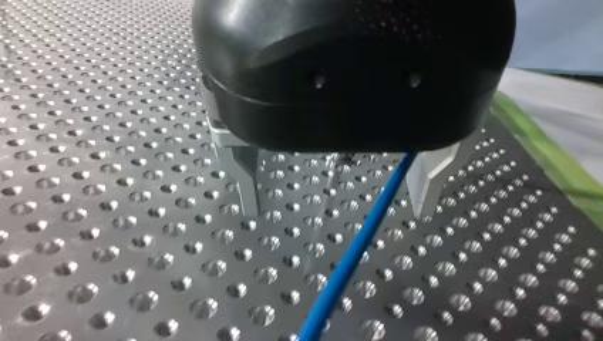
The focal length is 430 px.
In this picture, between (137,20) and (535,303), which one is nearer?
(535,303)

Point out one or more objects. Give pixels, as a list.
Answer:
- blue cable (356, 256)

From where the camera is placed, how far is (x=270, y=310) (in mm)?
154

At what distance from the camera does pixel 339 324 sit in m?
0.154

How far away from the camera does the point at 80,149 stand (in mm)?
221

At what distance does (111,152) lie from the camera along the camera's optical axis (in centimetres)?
22.4

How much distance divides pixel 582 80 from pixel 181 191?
0.750m

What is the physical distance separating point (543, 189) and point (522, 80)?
0.370 metres

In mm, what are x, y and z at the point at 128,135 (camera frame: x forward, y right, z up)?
(245, -100, 27)

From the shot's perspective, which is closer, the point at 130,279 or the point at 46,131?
the point at 130,279

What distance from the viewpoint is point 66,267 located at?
152mm

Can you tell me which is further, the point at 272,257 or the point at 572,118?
the point at 572,118

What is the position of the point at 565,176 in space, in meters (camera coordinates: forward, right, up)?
(0.315, 0.188, 0.005)

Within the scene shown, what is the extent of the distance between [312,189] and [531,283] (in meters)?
0.113

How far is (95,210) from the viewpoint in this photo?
182 millimetres

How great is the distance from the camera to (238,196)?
0.212 m

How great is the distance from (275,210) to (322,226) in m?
0.024

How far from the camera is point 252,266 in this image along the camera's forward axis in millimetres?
171
